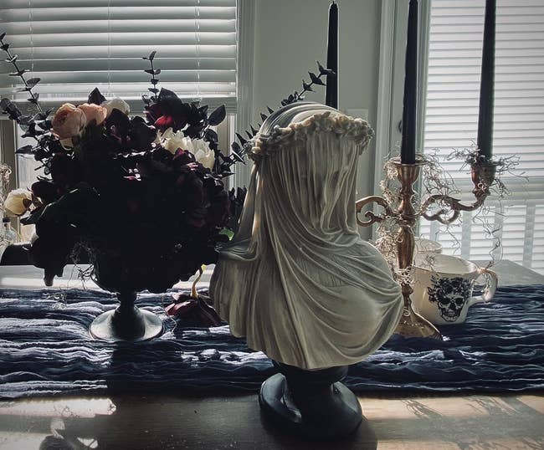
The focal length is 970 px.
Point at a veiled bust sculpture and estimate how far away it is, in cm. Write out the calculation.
Position in the image: (305, 248)
Endpoints: (295, 401), (300, 103)
Size in pixels = sqrt((300 - 295)**2 + (401 - 103)**2) = 298 px
True size ~ 31.1 cm
Distance = focal length * true size / size in pixels = 970 * 31.1 / 298 = 101.2 cm
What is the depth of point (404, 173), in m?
1.21
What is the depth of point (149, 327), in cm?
126.7
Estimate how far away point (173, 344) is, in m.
1.23
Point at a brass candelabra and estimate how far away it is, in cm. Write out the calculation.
Position in the image: (409, 222)
Endpoints: (397, 331), (426, 162)
Size in pixels = sqrt((426 - 397)**2 + (331 - 162)**2) = 171 px
True size ~ 21.9 cm
Distance = focal length * true size / size in pixels = 970 * 21.9 / 171 = 124.2 cm
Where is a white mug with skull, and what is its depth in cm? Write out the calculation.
Position in the image: (448, 287)
Endpoints: (413, 290), (496, 283)
Size in pixels = sqrt((496 - 413)**2 + (290 - 283)**2) = 83 px
True size ~ 11.0 cm
Distance = focal length * true size / size in pixels = 970 * 11.0 / 83 = 128.6 cm
